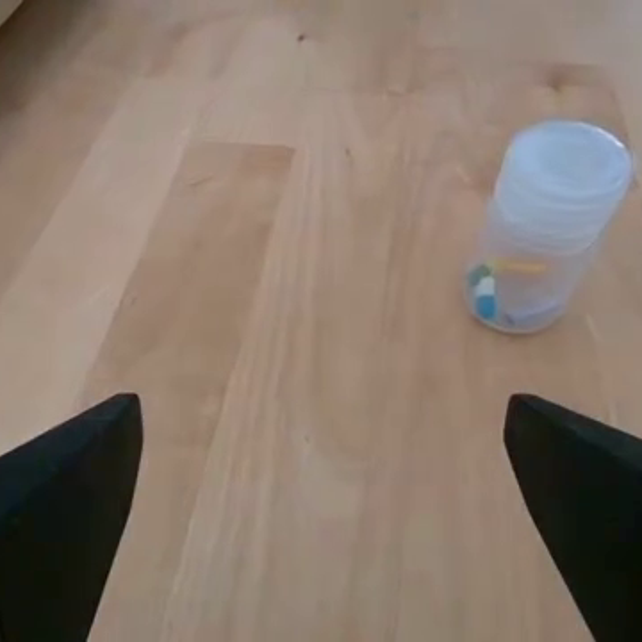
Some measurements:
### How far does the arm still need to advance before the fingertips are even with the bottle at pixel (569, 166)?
About 0.059 metres.

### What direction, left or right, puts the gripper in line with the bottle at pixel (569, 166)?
From what I can see, right.

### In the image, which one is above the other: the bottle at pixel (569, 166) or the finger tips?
In the image, the bottle at pixel (569, 166) is above the finger tips.

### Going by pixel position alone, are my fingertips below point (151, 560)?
No.

